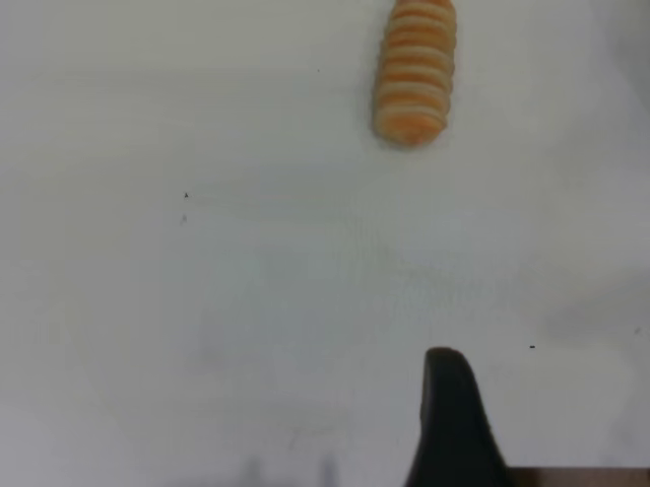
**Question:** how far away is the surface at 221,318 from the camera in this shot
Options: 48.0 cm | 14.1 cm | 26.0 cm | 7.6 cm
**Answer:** 48.0 cm

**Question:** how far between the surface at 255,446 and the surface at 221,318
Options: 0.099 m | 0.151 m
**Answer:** 0.099 m

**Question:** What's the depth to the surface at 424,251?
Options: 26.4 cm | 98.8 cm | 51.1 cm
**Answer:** 51.1 cm

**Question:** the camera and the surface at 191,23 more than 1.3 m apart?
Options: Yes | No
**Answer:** No

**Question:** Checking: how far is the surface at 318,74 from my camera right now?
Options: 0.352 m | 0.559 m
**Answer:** 0.559 m

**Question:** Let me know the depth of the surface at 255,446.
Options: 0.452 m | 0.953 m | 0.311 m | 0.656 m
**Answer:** 0.452 m

